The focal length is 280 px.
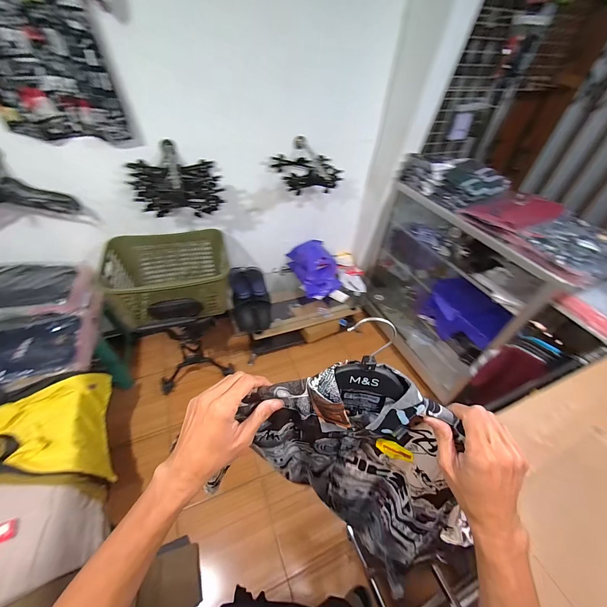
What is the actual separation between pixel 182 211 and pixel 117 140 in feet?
1.343

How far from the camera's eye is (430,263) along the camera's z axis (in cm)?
205.6

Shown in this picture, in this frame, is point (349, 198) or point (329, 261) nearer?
point (329, 261)

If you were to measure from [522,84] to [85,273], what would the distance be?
293.9 cm

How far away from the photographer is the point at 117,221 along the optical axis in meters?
1.438

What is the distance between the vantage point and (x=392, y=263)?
204.4 cm

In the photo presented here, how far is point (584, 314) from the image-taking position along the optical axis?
3.421ft

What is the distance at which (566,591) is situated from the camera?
0.493m

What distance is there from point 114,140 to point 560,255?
1.770 m

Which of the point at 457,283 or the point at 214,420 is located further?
the point at 457,283

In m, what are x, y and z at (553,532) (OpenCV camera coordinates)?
(0.489, 0.449, 0.542)

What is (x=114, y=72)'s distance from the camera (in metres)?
0.983

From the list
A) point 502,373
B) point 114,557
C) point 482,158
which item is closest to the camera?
point 114,557

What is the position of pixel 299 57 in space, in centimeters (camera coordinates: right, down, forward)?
(-1.9, -125.5, 141.1)

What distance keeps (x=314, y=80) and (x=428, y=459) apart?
71.38 inches

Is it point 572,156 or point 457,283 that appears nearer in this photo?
point 457,283

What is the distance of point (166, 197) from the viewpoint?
1.164 m

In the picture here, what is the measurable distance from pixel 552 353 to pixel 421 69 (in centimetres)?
131.7

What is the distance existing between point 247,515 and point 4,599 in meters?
0.808

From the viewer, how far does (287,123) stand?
160.2cm

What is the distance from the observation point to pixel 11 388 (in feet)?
3.438

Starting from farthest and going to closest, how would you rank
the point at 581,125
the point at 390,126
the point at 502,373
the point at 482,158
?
1. the point at 482,158
2. the point at 581,125
3. the point at 390,126
4. the point at 502,373

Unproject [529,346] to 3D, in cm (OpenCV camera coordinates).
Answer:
(96.1, 18.1, 117.6)
